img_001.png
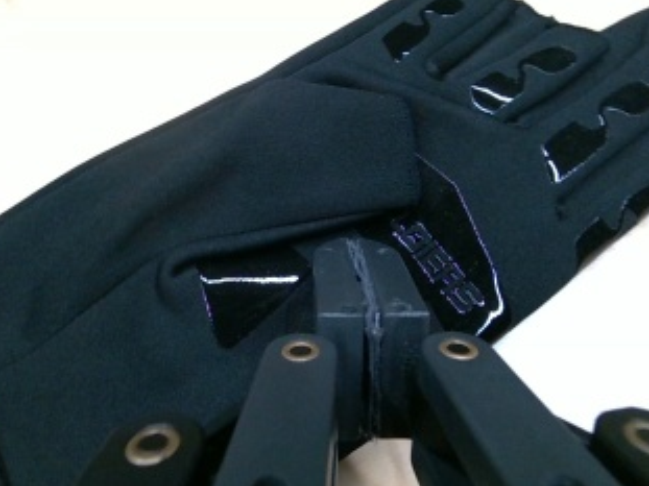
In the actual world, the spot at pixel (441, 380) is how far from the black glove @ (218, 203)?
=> Roughly 7.1 cm
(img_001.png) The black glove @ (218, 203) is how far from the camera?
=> Roughly 11.1 cm
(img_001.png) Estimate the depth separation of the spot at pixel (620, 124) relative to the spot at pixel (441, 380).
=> Roughly 5.5 cm
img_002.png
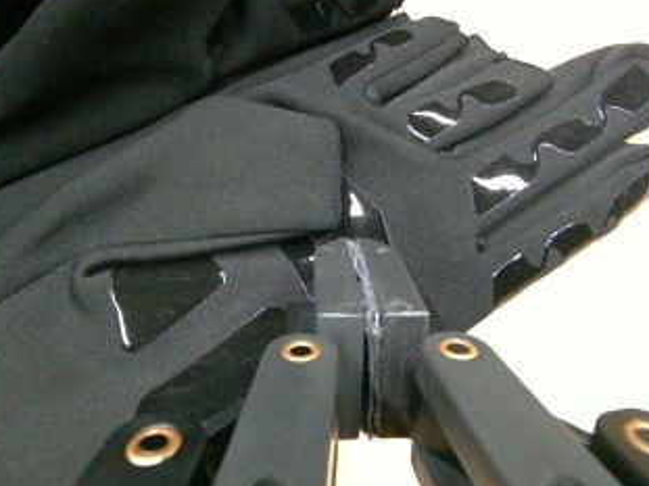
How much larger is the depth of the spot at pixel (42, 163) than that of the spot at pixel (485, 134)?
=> Roughly 2.7 cm
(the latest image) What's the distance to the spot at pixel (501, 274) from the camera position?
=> Roughly 10.6 cm
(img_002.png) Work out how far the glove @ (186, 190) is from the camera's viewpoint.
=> Roughly 12.7 cm
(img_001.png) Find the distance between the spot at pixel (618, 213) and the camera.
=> Roughly 10.6 cm
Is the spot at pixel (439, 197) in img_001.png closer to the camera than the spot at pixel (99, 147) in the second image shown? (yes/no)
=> Yes
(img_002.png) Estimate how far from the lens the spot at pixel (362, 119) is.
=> Roughly 13.1 cm
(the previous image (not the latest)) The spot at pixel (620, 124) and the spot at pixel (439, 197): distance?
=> Roughly 5.2 cm
